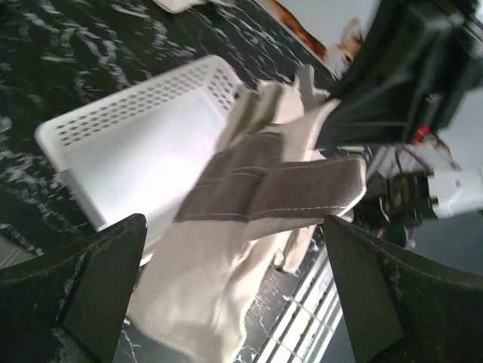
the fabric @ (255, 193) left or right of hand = right
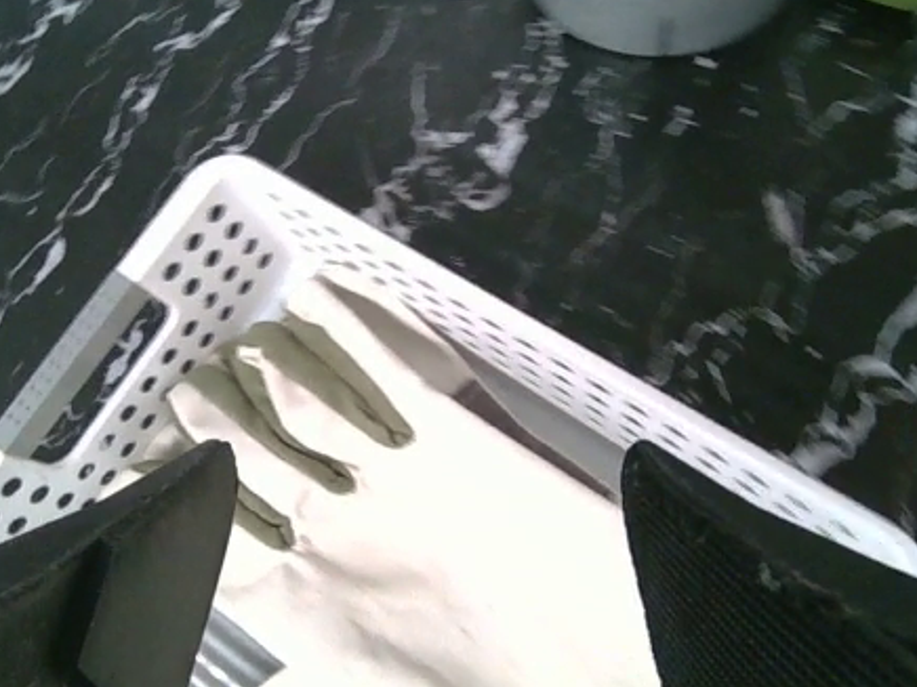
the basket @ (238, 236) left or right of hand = left
